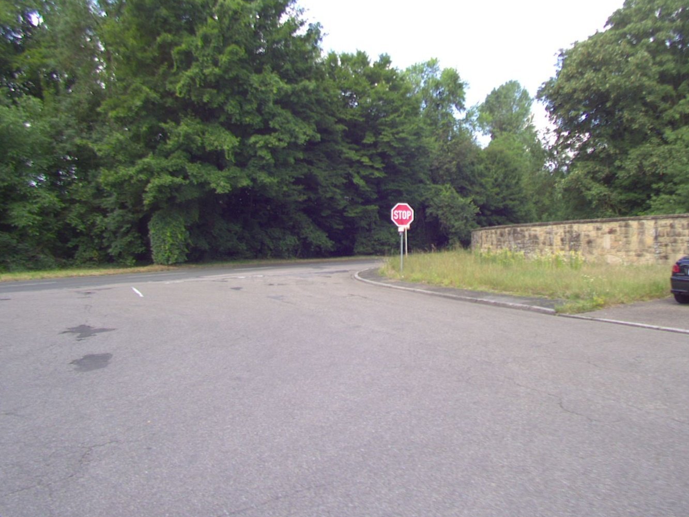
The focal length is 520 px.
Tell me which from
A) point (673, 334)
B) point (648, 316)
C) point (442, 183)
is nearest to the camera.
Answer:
point (673, 334)

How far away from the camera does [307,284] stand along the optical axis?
19.5 metres

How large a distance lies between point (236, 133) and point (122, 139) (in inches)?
237

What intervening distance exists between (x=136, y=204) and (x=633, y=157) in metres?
31.2

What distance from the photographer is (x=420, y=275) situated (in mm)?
18305

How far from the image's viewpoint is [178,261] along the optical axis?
29500 mm

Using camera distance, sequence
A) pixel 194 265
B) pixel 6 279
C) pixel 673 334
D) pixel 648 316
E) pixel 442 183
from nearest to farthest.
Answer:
pixel 673 334
pixel 648 316
pixel 6 279
pixel 194 265
pixel 442 183

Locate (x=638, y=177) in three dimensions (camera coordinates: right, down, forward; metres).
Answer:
(20.30, -5.45, 34.34)

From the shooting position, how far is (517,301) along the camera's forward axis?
1226 centimetres

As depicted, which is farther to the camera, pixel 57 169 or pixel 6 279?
pixel 57 169

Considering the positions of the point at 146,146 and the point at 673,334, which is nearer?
the point at 673,334

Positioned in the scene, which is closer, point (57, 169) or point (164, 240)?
point (164, 240)

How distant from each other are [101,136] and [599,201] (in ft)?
107

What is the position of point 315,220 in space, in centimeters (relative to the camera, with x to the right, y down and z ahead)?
(-229, -300, 4165)

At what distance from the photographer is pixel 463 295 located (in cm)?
1399

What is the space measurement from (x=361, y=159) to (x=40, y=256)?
2196 cm

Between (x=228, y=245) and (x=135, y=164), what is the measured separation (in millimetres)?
7412

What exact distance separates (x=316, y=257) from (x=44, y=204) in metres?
21.5

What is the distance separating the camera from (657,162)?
31294 millimetres

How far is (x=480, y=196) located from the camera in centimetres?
6864

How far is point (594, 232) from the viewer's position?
21.2 meters

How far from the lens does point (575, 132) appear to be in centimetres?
4303

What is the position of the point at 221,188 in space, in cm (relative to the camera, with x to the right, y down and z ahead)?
(-649, -360, 2771)
